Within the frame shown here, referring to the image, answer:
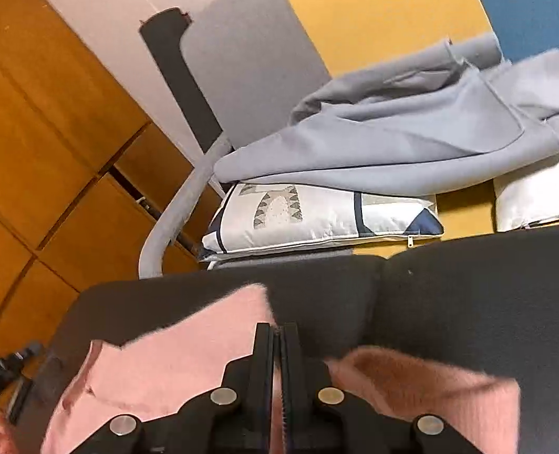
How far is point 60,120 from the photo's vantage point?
993mm

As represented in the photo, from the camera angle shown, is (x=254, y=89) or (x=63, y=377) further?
(x=254, y=89)

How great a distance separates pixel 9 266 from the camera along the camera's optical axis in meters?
0.78

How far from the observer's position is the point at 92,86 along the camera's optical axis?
1.11 meters

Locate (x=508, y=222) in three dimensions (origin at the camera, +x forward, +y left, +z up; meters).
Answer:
(0.376, -0.324, 0.012)

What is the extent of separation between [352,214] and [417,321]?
31.0 cm

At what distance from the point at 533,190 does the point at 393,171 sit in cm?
22.1

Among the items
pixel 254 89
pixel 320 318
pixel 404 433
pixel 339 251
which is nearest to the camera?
pixel 404 433

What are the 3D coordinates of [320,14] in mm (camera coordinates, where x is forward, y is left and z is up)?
(590, -89, 459)

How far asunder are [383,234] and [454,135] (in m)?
0.19

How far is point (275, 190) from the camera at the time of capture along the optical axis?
0.64 m

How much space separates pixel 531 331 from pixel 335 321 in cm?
15.9

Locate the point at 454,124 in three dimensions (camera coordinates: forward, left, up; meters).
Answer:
(0.433, -0.270, 0.162)

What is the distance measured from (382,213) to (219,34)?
62.6cm

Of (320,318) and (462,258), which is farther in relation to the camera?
(320,318)

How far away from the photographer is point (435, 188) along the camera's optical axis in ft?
1.44

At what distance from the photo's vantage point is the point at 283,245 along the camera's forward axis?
59.6 centimetres

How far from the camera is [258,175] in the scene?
0.70 metres

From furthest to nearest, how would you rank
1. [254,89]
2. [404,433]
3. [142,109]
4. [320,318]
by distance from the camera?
[142,109] → [254,89] → [320,318] → [404,433]

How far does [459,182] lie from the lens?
410 millimetres

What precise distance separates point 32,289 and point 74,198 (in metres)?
0.36

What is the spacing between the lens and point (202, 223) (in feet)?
4.72
